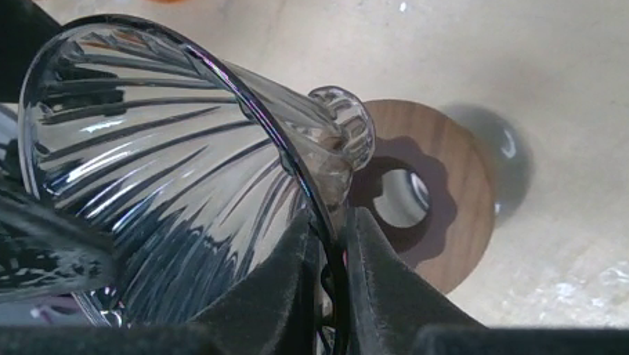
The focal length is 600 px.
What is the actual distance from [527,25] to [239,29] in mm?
220

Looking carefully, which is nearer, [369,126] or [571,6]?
[369,126]

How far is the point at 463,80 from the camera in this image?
0.402 m

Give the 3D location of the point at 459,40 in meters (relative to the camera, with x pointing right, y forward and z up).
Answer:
(0.099, 0.400, 0.093)

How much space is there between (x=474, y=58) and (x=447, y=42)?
22 millimetres

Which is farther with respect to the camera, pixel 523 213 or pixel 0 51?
pixel 523 213

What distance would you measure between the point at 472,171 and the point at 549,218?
0.494 ft

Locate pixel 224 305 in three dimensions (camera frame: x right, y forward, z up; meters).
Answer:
(-0.013, 0.087, -0.018)

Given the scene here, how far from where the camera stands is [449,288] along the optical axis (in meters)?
0.275

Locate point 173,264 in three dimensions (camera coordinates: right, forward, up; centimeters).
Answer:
(-4.2, 18.5, -2.6)

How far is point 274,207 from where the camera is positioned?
18.0 centimetres

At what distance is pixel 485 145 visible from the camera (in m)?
0.399

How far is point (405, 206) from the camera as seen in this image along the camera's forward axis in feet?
0.994

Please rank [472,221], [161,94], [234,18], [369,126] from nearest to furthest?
[161,94] < [369,126] < [472,221] < [234,18]

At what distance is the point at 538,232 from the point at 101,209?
0.297m

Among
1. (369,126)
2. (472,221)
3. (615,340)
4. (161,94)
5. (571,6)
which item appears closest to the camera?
(615,340)

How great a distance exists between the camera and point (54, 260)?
5.74 inches

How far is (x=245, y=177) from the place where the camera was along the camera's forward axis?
183 millimetres

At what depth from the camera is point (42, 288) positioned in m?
0.150

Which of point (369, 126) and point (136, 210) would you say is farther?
point (369, 126)

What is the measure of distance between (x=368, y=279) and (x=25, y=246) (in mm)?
84

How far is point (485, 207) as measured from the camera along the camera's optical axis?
263 mm

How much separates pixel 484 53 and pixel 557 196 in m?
0.106
